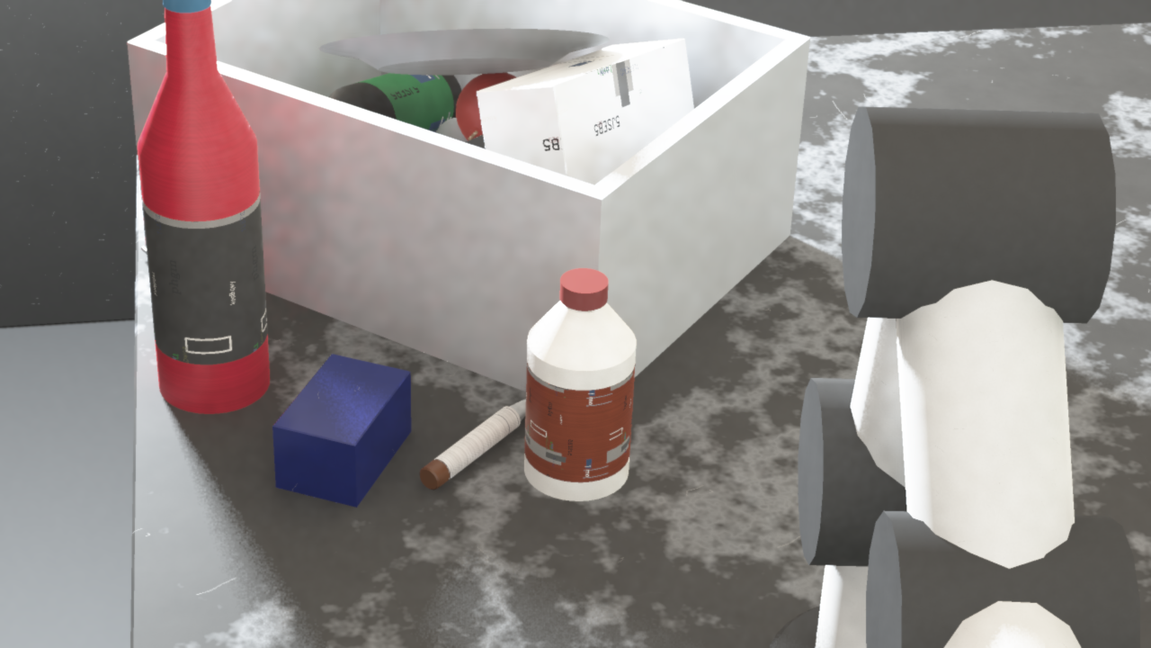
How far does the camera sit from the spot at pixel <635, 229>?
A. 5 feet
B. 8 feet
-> A
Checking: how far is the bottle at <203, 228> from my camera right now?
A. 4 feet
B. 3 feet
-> A
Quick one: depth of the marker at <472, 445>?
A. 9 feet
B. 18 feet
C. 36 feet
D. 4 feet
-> D
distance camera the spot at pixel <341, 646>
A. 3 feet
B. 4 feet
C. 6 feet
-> B
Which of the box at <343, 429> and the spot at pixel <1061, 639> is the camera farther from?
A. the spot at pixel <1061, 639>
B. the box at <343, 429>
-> B
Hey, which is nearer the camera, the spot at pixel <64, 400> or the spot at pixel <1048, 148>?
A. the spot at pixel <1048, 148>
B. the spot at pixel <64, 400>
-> A
